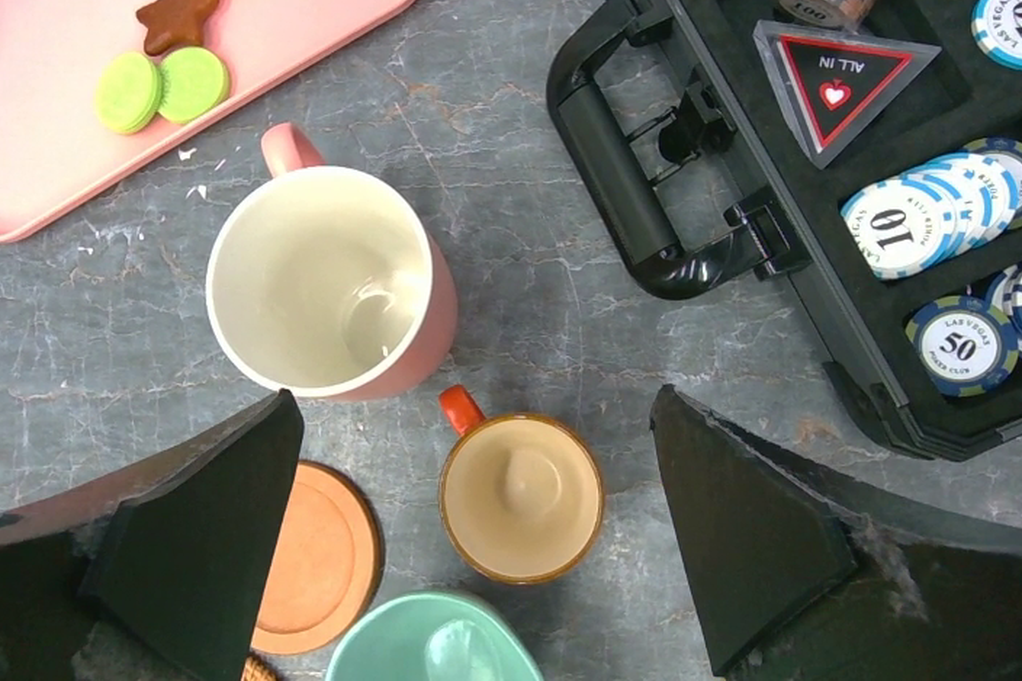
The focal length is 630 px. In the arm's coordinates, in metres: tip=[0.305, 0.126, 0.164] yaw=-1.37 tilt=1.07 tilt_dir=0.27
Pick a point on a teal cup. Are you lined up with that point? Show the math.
Teal cup: at (431, 636)
Where the gripper would land, going straight down: (511, 422)
Error right in the picture ≈ -0.042 m
Error up in the picture ≈ -0.096 m
Picture right, in the arm's axes = (cos(yaw), sin(yaw)) = (cos(-1.37), sin(-1.37)) = (0.199, -0.980)
Picture up, in the arm's axes = (-sin(yaw), cos(yaw)) = (0.980, 0.199)
Move = error right × picture right + error up × picture up = -0.042 × (0.199, -0.980) + (-0.096) × (0.980, 0.199) = (-0.102, 0.022) m
Goal = tip + move = (0.305, 0.126) + (-0.102, 0.022) = (0.203, 0.148) m
Distance to move = √((-0.102)² + 0.022²) = 0.104 m
Lined up (within 0.02 m)? 0.104 ≥ 0.02, so no
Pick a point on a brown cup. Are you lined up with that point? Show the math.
Brown cup: at (521, 491)
Where the gripper would land, going straight down: (511, 422)
Error right in the picture ≈ 0.000 m
Error up in the picture ≈ -0.029 m
Picture right, in the arm's axes = (cos(yaw), sin(yaw)) = (cos(-1.37), sin(-1.37)) = (0.199, -0.980)
Picture up, in the arm's axes = (-sin(yaw), cos(yaw)) = (0.980, 0.199)
Move = error right × picture right + error up × picture up = 0.000 × (0.199, -0.980) + (-0.029) × (0.980, 0.199) = (-0.028, -0.006) m
Goal = tip + move = (0.305, 0.126) + (-0.028, -0.006) = (0.277, 0.120) m
Distance to move = √((-0.028)² + (-0.006)²) = 0.029 m
Lined up (within 0.02 m)? 0.029 ≥ 0.02, so no
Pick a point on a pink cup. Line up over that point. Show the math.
Pink cup: at (333, 304)
Where the gripper would land, going straight down: (511, 422)
Error right in the picture ≈ -0.088 m
Error up in the picture ≈ 0.058 m
Picture right, in the arm's axes = (cos(yaw), sin(yaw)) = (cos(-1.37), sin(-1.37)) = (0.199, -0.980)
Picture up, in the arm's axes = (-sin(yaw), cos(yaw)) = (0.980, 0.199)
Move = error right × picture right + error up × picture up = -0.088 × (0.199, -0.980) + 0.058 × (0.980, 0.199) = (0.039, 0.098) m
Goal = tip + move = (0.305, 0.126) + (0.039, 0.098) = (0.344, 0.224) m
Distance to move = √(0.039² + 0.098²) = 0.105 m
Lined up already (within 0.02 m)? 0.105 ≥ 0.02, so no
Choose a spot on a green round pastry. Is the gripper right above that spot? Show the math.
Green round pastry: at (192, 67)
Where the gripper would land, going straight down: (511, 422)
Error right in the picture ≈ -0.177 m
Error up in the picture ≈ 0.195 m
Picture right, in the arm's axes = (cos(yaw), sin(yaw)) = (cos(-1.37), sin(-1.37)) = (0.199, -0.980)
Picture up, in the arm's axes = (-sin(yaw), cos(yaw)) = (0.980, 0.199)
Move = error right × picture right + error up × picture up = -0.177 × (0.199, -0.980) + 0.195 × (0.980, 0.199) = (0.156, 0.212) m
Goal = tip + move = (0.305, 0.126) + (0.156, 0.212) = (0.461, 0.338) m
Distance to move = √(0.156² + 0.212²) = 0.263 m
Lined up (within 0.02 m)? 0.263 ≥ 0.02, so no
